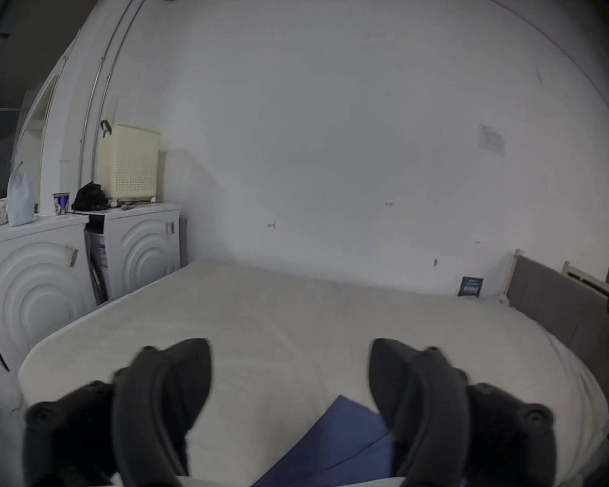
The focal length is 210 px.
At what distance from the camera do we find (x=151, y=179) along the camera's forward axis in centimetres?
114.2

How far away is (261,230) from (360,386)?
993mm

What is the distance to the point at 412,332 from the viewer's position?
0.708 m

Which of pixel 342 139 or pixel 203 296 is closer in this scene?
pixel 203 296

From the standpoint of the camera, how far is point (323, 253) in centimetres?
121.2

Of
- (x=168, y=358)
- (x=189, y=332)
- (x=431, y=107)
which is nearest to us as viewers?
(x=168, y=358)

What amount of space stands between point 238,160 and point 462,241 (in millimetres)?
1424

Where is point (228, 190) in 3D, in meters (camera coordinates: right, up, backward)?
(-0.464, 0.331, -1.242)

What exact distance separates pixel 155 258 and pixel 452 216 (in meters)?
1.708

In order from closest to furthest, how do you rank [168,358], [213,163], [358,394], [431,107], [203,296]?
[168,358] < [358,394] < [203,296] < [431,107] < [213,163]

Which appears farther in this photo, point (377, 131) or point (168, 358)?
point (377, 131)

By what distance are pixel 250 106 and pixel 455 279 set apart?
1633mm

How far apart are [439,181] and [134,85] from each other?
8.237 feet

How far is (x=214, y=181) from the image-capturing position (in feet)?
4.094

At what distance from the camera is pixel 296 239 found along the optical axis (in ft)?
4.016

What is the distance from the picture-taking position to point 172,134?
123.5 centimetres

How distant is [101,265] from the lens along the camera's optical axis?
0.694m

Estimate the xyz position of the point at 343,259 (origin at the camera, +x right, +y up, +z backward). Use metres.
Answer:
(0.218, -0.092, -1.198)

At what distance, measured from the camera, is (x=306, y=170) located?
3.748 feet

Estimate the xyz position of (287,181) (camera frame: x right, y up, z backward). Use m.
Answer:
(-0.091, 0.347, -1.172)

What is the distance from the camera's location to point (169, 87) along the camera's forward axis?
1161mm

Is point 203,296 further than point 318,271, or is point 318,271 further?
point 318,271

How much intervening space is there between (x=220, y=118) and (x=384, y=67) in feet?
3.496
